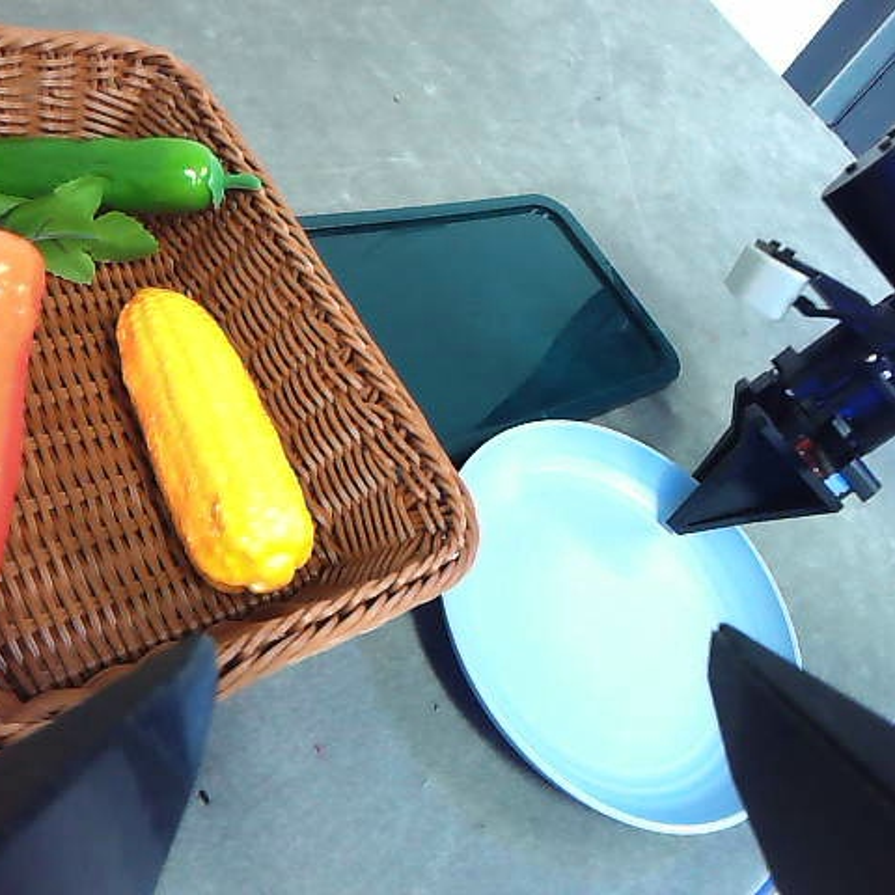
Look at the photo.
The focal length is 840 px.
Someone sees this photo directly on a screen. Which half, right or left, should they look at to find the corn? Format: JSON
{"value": "left"}
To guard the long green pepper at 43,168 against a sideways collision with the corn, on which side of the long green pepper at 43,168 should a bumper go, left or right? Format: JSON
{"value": "right"}
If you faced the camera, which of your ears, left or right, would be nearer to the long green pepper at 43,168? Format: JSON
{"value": "right"}
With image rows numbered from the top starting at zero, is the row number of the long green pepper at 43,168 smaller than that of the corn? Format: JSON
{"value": "yes"}
